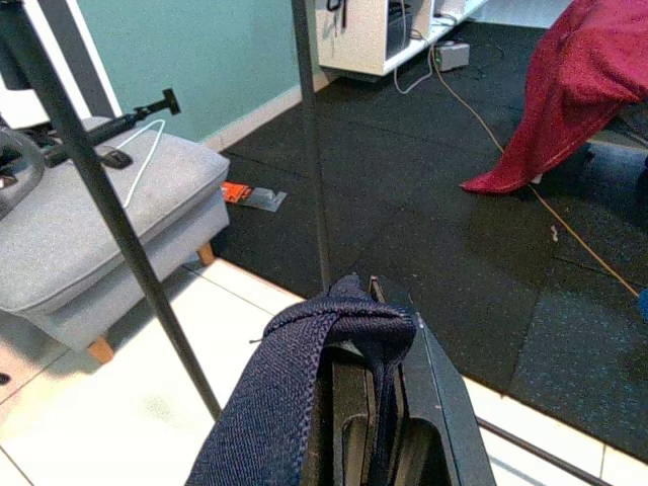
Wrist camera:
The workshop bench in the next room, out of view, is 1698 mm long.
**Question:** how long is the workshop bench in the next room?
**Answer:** 1698 mm

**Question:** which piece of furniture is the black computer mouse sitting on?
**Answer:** The mouse is on the grey upholstered ottoman.

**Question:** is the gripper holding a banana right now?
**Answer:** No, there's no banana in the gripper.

**Question:** How far apart, point to point, are point (x=618, y=74) and the navy cloth at pixel (x=305, y=396)? (in cm) Tell me briefly.
**Answer:** roughly 119.0 cm

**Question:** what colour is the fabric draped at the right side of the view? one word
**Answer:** Red

